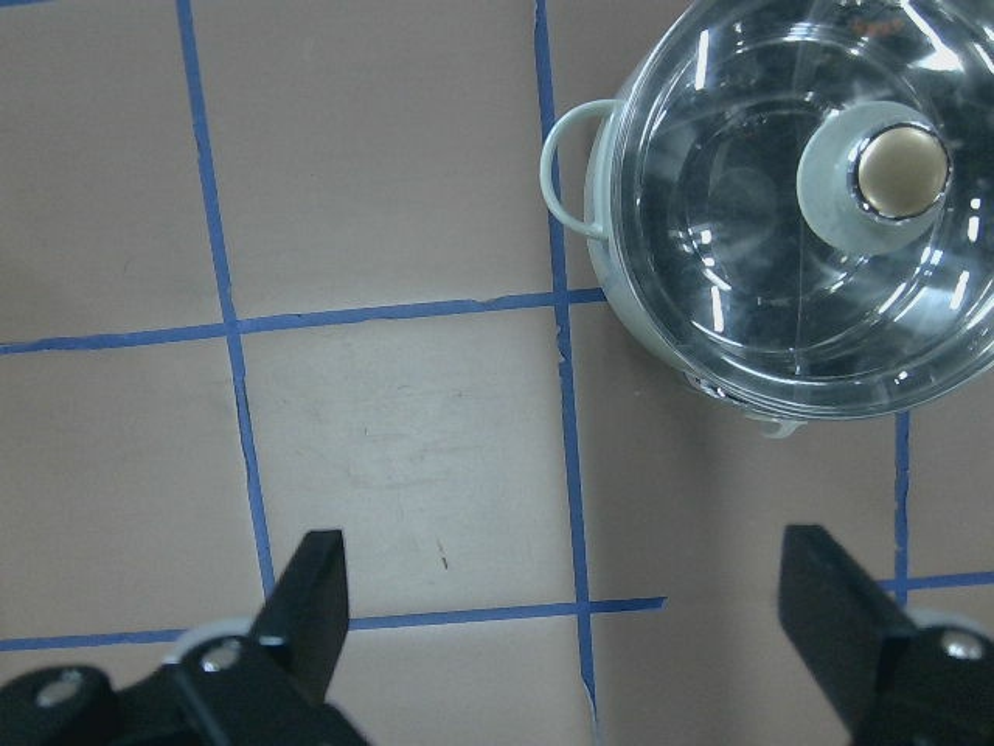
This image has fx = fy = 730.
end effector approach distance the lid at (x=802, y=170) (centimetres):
21
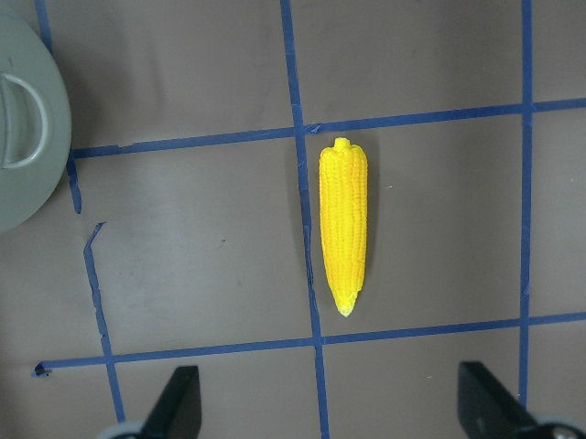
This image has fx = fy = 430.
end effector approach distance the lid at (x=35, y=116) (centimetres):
20
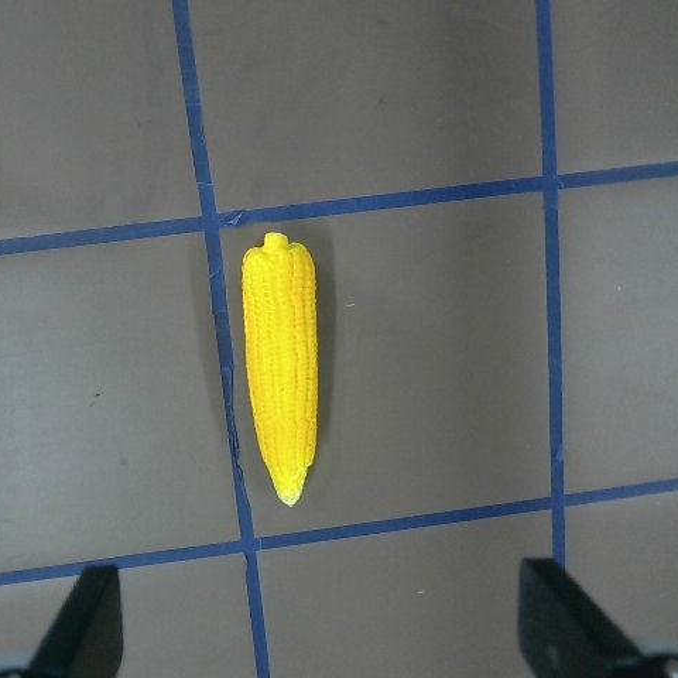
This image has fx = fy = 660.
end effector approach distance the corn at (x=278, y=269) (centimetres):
26
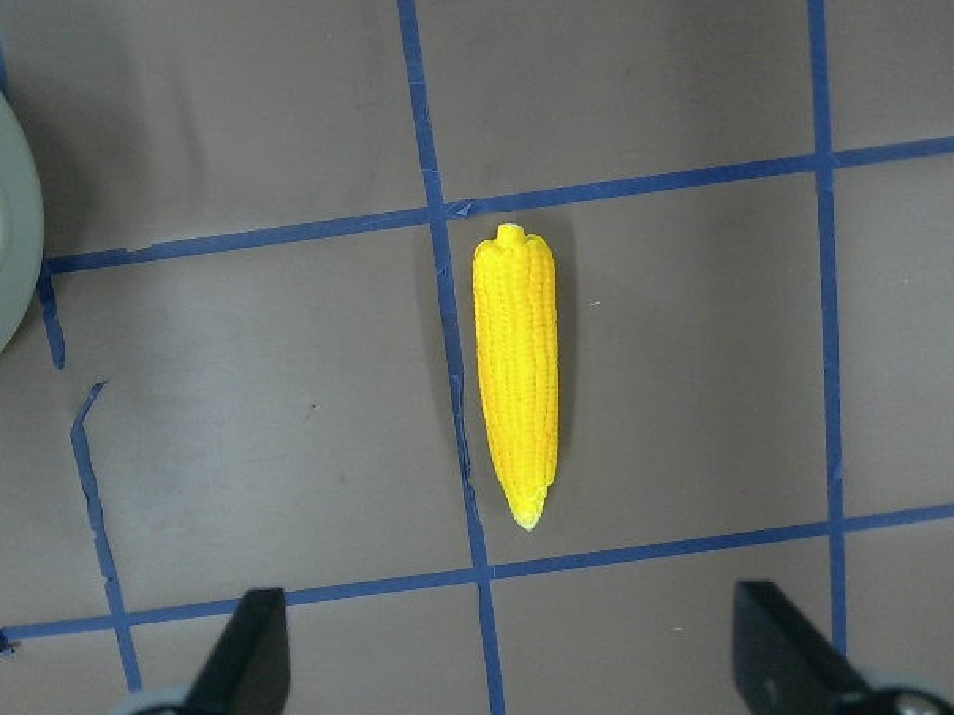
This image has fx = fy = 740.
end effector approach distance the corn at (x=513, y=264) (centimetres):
26
